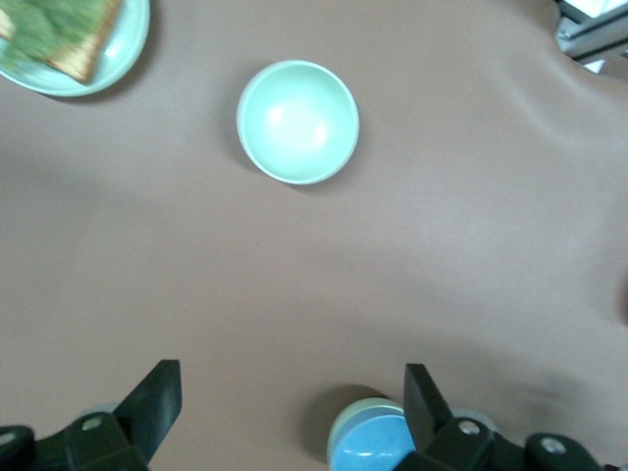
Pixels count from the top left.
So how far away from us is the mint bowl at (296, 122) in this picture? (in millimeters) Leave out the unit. 475
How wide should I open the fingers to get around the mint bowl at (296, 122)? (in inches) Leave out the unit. 5.5
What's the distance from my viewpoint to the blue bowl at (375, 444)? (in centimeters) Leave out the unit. 55.8
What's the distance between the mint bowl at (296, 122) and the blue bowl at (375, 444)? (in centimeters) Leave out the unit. 47.1
